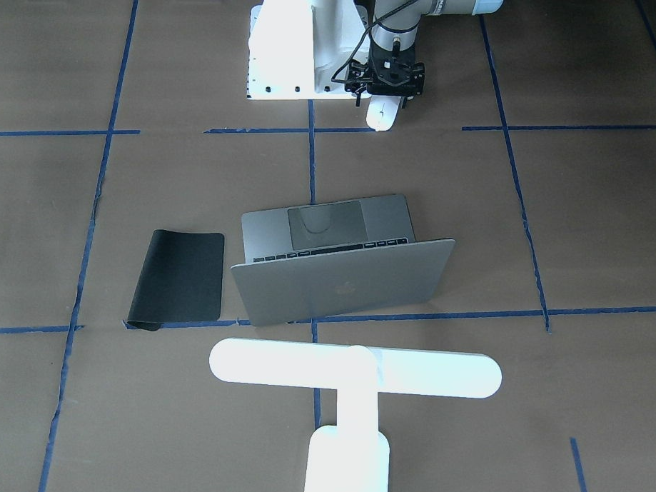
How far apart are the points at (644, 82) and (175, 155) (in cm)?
101.8
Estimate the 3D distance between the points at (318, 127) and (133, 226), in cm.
40.6
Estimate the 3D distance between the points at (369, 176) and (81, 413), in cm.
63.6
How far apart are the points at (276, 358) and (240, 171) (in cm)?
57.6
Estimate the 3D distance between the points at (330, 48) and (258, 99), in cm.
18.2
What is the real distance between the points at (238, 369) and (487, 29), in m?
1.015
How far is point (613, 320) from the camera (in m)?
0.855
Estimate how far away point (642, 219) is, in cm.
94.8
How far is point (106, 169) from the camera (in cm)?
93.5
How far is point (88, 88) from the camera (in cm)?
101.6
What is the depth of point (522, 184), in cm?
96.8
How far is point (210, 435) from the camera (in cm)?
75.2
